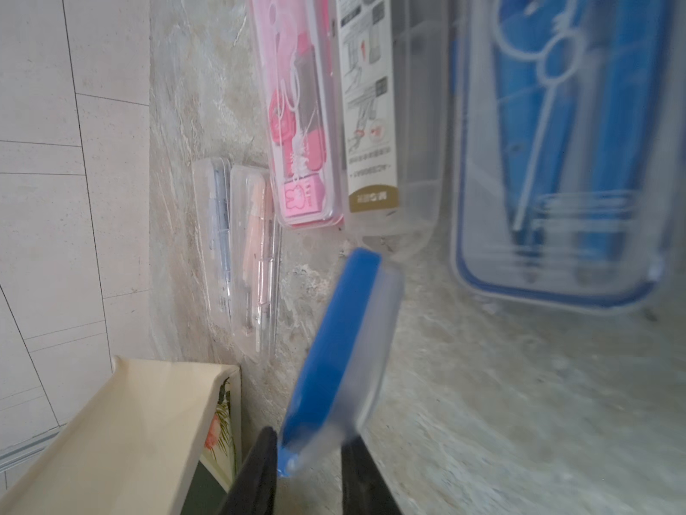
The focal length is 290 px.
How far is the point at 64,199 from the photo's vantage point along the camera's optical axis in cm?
35.4

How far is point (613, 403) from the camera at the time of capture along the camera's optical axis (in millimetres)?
99

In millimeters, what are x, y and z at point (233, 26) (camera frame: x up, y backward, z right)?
(149, -198, -77)

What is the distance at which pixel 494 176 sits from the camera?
9.6 centimetres

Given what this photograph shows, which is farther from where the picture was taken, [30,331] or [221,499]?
[30,331]

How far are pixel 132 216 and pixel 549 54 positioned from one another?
0.52m

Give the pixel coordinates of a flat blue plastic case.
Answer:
(335, 352)

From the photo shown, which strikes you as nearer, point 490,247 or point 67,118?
point 490,247

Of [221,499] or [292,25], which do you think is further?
[221,499]

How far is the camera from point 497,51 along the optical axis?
0.09 metres

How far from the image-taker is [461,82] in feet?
0.33

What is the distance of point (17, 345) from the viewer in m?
0.43

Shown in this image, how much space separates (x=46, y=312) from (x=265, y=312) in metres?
0.49

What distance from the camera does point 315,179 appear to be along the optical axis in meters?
0.15

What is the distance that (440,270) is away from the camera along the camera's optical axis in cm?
12.8

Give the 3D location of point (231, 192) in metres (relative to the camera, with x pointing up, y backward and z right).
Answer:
(0.049, -0.226, -0.091)

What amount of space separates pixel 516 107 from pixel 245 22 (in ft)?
0.59

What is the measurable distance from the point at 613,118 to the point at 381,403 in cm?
14.0
